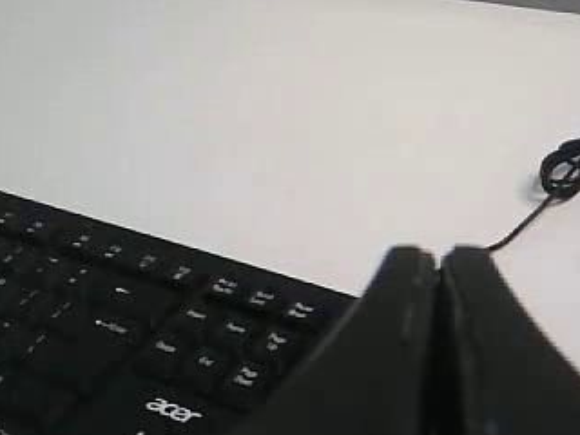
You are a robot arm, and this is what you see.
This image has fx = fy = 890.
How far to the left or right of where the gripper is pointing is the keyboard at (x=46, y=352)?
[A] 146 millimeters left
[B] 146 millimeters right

[A] 146 millimeters left

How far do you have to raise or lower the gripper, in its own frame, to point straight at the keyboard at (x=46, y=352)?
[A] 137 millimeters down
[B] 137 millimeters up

[A] 137 millimeters down

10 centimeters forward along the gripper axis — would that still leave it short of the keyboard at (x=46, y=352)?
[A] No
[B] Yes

[B] Yes

